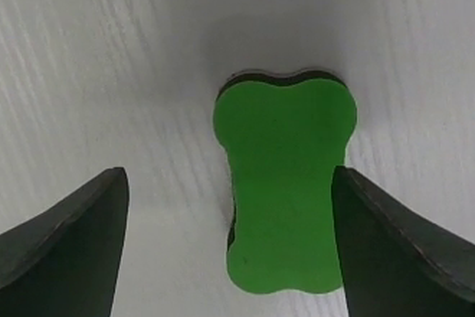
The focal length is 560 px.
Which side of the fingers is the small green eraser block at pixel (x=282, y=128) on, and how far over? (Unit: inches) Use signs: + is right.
+0.6
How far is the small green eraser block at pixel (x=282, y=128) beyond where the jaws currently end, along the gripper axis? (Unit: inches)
0.8
